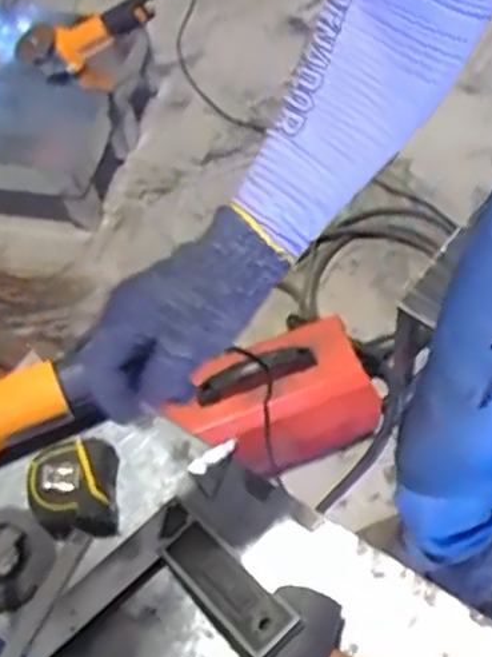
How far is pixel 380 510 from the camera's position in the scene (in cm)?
121.3

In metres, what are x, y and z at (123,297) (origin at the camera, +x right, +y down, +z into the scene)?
(-0.076, -0.019, 0.498)

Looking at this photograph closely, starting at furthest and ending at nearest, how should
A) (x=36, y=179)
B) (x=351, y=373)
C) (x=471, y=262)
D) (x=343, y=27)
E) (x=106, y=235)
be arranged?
1. (x=36, y=179)
2. (x=106, y=235)
3. (x=351, y=373)
4. (x=471, y=262)
5. (x=343, y=27)

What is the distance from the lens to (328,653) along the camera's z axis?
589 millimetres

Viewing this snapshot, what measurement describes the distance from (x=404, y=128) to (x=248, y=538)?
1.271ft

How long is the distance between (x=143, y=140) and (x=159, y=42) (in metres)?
0.218

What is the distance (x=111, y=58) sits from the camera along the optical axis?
1622 mm

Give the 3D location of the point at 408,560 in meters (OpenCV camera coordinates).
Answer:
(0.238, 0.337, 1.098)

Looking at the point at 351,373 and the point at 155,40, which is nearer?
the point at 351,373

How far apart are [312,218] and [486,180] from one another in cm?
109.6

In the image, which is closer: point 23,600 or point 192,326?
point 192,326

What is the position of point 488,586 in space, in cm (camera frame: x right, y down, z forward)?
(36.7, 39.0, 113.1)

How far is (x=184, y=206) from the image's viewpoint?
1.605 m

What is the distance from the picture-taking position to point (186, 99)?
181.3cm

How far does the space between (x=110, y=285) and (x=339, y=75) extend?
110.2 centimetres

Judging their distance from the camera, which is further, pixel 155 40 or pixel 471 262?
pixel 155 40

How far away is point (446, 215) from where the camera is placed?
1.494m

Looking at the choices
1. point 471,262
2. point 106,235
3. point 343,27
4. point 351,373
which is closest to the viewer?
point 343,27

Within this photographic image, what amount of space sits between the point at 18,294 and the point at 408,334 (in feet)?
2.683

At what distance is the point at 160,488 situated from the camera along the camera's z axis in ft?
2.350

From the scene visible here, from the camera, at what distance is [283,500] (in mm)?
710

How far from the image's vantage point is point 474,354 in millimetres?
664

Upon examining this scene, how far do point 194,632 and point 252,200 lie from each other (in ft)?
1.219
